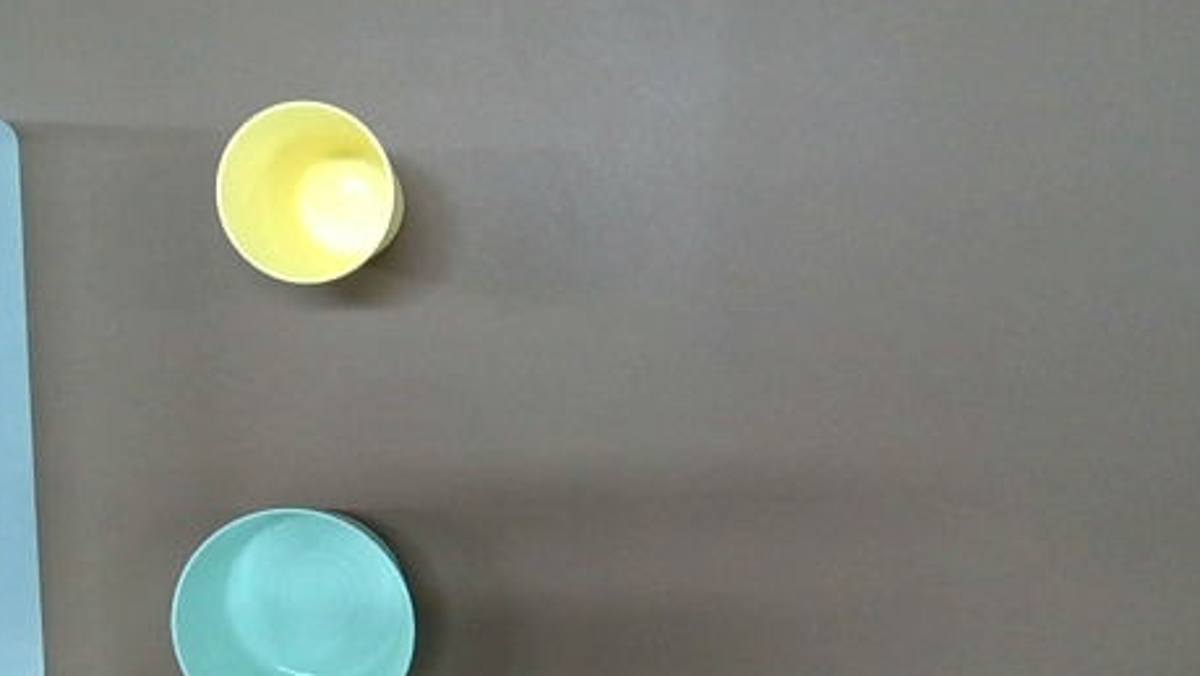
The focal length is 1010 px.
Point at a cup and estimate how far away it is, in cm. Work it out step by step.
Pixel: (306, 191)
Edges: (254, 116), (357, 270)
Span in the image = sqrt((357 - 254)^2 + (270 - 116)^2) = 185 px
True span: about 9.0 cm
Distance from the camera = focal length * true span / span in the image = 1010 * 9.0 / 185 = 49.1 cm
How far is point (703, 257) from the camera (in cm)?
50.8
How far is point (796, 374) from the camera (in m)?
0.514
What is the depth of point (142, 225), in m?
0.514
